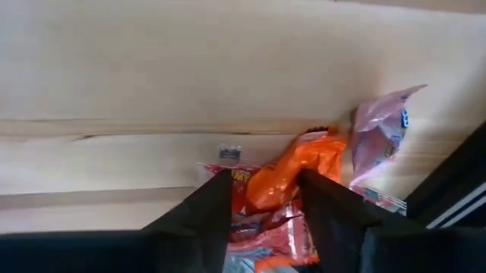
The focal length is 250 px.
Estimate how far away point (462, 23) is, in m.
0.081
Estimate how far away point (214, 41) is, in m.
0.074
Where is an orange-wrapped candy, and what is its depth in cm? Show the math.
Pixel: (313, 152)
Edges: (247, 190), (344, 147)
Size in the image = √((344 − 247)² + (190 − 147)²) = 106 px
Physical size ≈ 4.5 cm
Depth = focal length × physical size / size in the image = 250 × 4.5 / 106 = 10.6 cm
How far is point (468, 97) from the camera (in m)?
0.106
